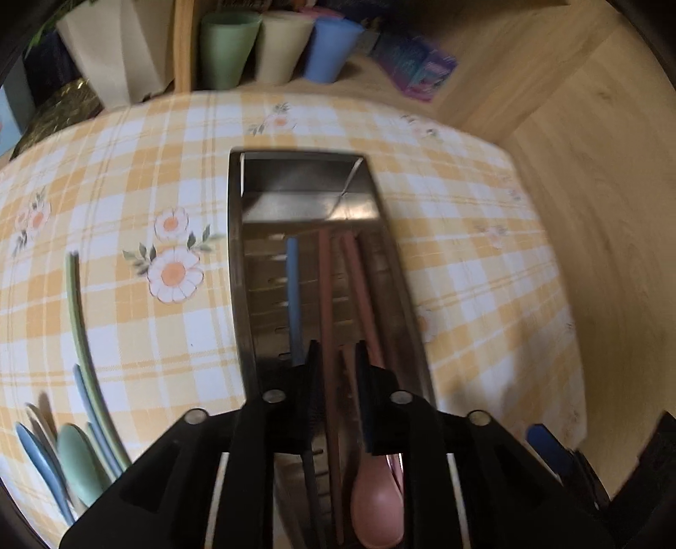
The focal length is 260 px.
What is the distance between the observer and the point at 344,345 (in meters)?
0.160

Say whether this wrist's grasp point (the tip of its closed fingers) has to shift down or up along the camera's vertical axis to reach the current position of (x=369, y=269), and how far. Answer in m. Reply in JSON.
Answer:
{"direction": "up", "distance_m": 0.043}

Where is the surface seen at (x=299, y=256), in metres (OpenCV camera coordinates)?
(-0.025, -0.017, 0.174)

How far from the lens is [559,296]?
28.9 cm

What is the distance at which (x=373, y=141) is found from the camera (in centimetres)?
24.8

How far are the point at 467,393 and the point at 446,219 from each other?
0.166 metres

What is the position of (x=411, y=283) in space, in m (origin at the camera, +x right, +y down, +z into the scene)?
(0.058, 0.002, 0.196)

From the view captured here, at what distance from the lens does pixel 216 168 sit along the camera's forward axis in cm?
17.7

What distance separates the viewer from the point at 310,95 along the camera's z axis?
250 millimetres

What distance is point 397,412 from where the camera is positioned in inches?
2.90

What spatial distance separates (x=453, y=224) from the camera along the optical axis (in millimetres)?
241

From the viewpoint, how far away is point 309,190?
191 millimetres

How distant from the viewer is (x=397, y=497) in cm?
11.8

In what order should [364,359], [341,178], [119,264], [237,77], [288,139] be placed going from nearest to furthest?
1. [364,359]
2. [119,264]
3. [341,178]
4. [288,139]
5. [237,77]

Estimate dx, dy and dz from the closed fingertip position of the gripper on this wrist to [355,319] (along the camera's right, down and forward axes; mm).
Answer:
(13, -9, 39)

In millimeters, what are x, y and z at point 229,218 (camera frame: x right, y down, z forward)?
(-56, -33, 125)

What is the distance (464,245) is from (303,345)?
0.612ft

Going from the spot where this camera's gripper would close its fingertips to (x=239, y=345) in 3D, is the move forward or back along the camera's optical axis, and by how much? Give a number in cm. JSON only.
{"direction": "back", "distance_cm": 2.4}

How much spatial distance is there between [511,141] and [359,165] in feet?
1.369

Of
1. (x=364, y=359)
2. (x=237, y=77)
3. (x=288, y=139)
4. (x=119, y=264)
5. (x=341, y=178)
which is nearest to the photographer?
(x=364, y=359)

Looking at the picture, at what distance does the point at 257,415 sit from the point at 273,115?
0.257 m

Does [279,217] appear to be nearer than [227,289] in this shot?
No

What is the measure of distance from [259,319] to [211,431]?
0.297 ft

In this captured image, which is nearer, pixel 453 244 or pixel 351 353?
pixel 351 353

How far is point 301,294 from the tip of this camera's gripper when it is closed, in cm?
4.8

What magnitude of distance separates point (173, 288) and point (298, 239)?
0.091m

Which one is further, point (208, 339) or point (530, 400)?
point (530, 400)
